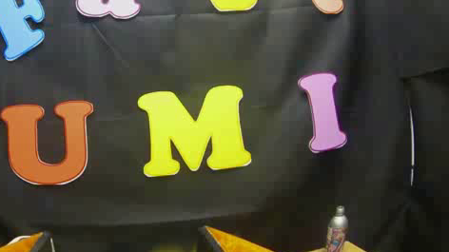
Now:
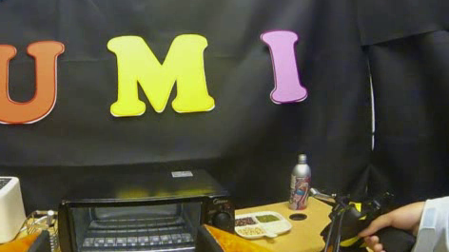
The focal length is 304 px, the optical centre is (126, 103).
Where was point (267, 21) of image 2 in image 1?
[304, 63]
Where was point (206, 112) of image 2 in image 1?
[243, 167]
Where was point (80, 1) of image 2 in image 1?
[106, 55]
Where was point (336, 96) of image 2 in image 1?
[375, 138]
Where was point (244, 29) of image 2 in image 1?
[280, 74]
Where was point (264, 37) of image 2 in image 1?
[302, 82]
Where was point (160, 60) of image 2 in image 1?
[193, 116]
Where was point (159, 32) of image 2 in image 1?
[191, 85]
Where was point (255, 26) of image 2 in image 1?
[292, 70]
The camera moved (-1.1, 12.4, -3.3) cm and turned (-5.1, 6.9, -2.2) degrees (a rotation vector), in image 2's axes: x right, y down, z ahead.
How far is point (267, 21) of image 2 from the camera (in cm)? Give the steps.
In image 1: (304, 63)
Lens distortion: too large to triangulate
Depth ≈ 98.0 cm
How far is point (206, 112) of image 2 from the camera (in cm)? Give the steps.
In image 1: (243, 167)
Lens distortion: too large to triangulate
Depth ≈ 95.4 cm
